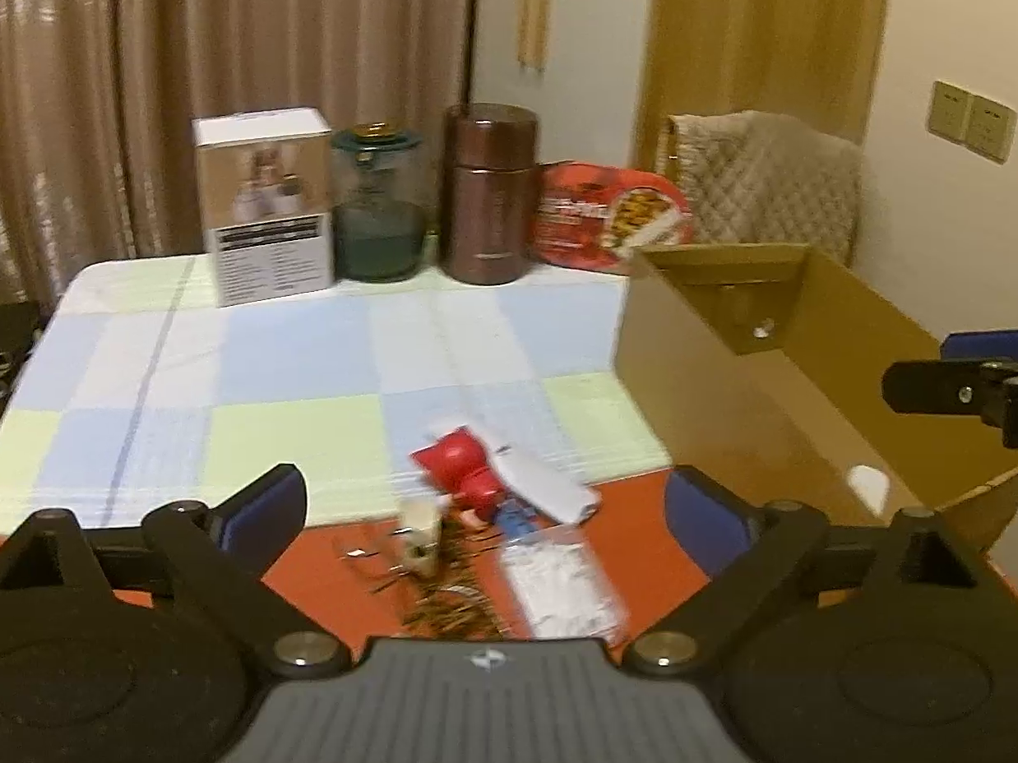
The depth of the small white plug seen at [419, 535] relative to the brown canister seen at [489, 194], from the camera's perspective: closer.
Left/right direction to push the red food pack seen at [615, 209] to the white carton seen at [266, 205]: left.
Measured along the camera's axes, the move that sends the box seen at [792, 377] to where the white carton seen at [266, 205] is comes to 54.0 centimeters left, 17.6 centimeters up and 0.6 centimeters forward.
In the photo, the small white plug seen at [419, 535] appears, relative to the white carton seen at [266, 205], more to the right.
Left/right direction to push the box seen at [792, 377] to the red toy seen at [459, 469]: left.
Carrying the white carton seen at [266, 205] to the brown canister seen at [489, 194] means a horizontal move to the right in the frame.
The way the red toy seen at [459, 469] must go, vertically in the frame, to land at the brown canister seen at [489, 194] is up.
